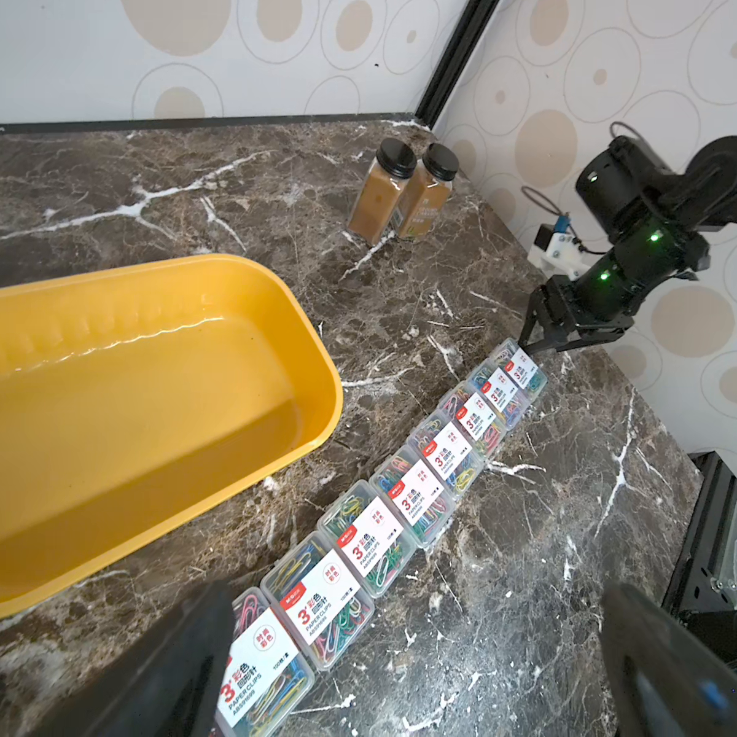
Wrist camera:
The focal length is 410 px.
> What's the sideways correction so the jaws line up with the brown jar at x=392, y=167 (inches)? Just the number. Use signs: + is right.
-0.8
> The shallow yellow plastic tub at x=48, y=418, left of the hand or right of it?
left
> how far forward along the gripper's pointing direction is the shallow yellow plastic tub relative to the finger tips
I need it in inches. Just the number.
6.6
> How far must you still advance to be level with the brown jar at x=392, y=167 (inches)? Just the number.
15.9
